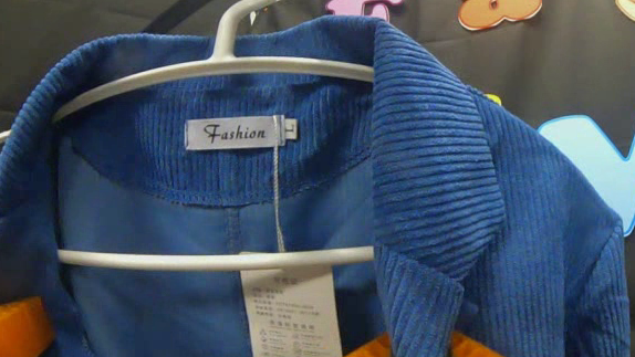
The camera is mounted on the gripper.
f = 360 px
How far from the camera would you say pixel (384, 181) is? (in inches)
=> 4.7 inches.
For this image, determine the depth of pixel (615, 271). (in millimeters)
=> 125 millimeters.
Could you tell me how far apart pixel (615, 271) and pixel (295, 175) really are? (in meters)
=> 0.169 meters.
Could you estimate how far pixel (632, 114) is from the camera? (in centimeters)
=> 48.0 centimeters.
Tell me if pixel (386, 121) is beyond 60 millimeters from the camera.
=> Yes.
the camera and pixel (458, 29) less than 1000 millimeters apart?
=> Yes.
